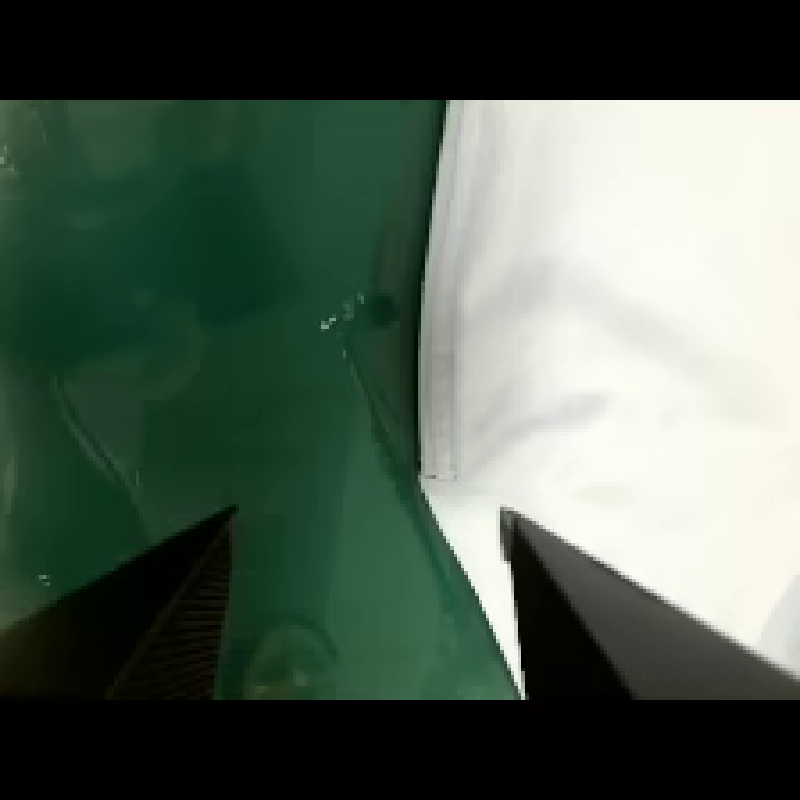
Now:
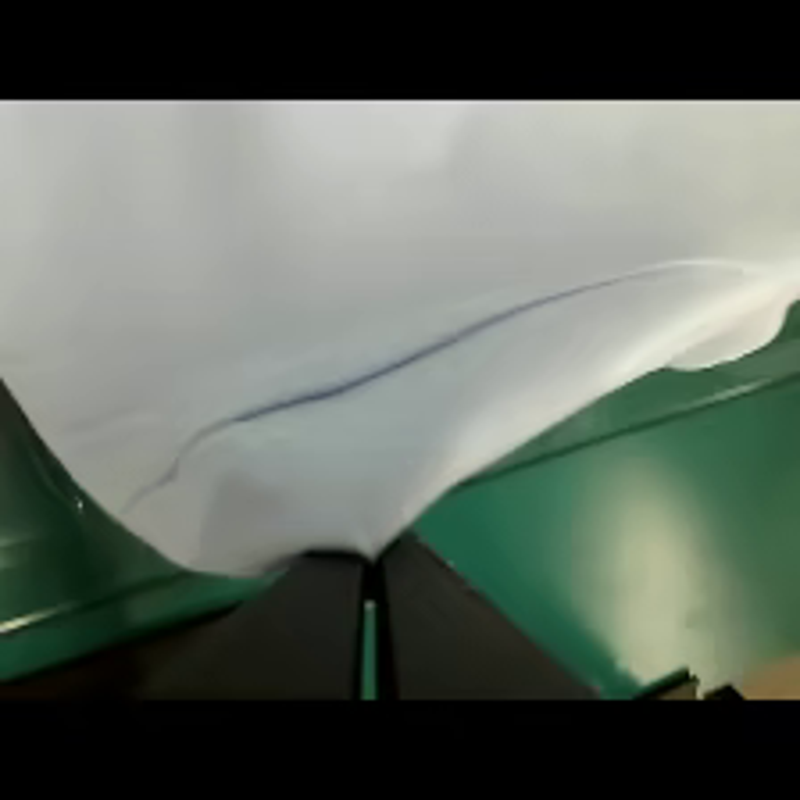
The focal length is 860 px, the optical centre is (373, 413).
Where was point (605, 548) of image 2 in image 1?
out of view
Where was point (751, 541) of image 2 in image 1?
out of view
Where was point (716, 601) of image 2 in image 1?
out of view
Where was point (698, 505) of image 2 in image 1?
out of view
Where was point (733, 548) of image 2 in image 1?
out of view
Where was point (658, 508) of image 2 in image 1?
out of view
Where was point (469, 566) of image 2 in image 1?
out of view
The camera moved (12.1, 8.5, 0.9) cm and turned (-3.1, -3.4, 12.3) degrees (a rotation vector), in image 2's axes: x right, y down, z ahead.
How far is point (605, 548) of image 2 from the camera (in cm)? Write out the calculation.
Match in image 1: out of view, so can't triangulate
Depth by eye ≈ 40.3 cm
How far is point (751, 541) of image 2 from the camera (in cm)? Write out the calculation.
Match in image 1: out of view, so can't triangulate
Depth by eye ≈ 44.0 cm
